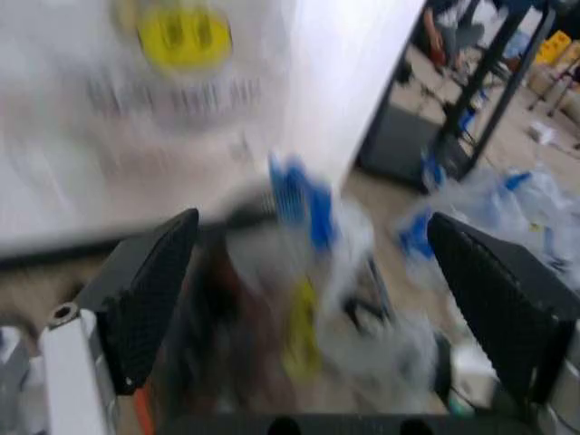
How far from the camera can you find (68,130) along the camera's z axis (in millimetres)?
328

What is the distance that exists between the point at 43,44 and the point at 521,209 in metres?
1.128

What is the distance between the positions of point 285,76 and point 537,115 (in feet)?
12.362

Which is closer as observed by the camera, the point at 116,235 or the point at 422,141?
the point at 116,235

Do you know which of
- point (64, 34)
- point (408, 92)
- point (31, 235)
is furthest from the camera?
point (408, 92)

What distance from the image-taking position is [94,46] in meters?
0.304

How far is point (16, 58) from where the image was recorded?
287 mm

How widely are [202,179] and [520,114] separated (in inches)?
137.32

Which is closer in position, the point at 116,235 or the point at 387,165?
the point at 116,235

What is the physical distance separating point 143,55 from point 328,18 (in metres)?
0.318

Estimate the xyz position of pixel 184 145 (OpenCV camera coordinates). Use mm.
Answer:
(-143, -77, 404)

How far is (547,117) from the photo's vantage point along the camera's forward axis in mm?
3145

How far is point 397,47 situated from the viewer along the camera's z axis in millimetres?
633

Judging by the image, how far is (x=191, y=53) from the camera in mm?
348

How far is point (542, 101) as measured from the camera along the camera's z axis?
11.487ft

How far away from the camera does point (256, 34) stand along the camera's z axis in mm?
384

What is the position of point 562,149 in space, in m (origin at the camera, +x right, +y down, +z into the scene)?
(2.437, -0.472, 2.613)
